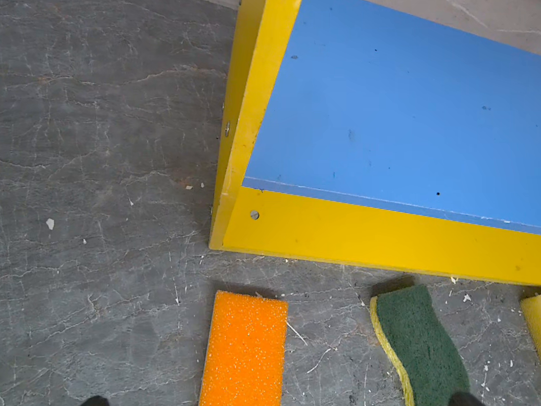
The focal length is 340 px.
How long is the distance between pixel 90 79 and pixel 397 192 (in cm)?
35.0

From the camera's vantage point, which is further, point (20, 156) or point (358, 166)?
point (20, 156)

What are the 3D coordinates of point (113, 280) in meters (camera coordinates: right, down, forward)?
(-0.144, 0.067, 0.317)

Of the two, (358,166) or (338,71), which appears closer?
(358,166)

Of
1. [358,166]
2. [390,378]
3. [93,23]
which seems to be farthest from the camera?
[93,23]

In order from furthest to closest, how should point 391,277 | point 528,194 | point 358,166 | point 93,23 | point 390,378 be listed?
point 93,23
point 391,277
point 390,378
point 528,194
point 358,166

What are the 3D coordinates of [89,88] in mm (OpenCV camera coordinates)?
(-199, -117, 393)

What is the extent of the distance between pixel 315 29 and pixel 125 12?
0.277m

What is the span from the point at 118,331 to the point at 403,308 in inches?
10.82

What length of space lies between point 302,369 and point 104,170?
0.271m

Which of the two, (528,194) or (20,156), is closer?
(528,194)

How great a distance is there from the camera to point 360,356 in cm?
33.8

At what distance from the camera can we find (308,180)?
23.7 cm

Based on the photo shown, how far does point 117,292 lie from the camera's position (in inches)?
12.32

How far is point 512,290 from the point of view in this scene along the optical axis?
41.4cm

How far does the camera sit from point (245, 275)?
0.346 metres

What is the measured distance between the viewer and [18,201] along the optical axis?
32.7cm

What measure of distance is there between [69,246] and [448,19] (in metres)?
0.578

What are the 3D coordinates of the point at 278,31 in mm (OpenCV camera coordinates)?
(3, -60, 132)

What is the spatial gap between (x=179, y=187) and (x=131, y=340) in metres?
0.148

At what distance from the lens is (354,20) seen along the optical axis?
318mm

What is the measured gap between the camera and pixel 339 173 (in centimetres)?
24.5

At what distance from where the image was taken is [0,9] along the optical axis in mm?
408
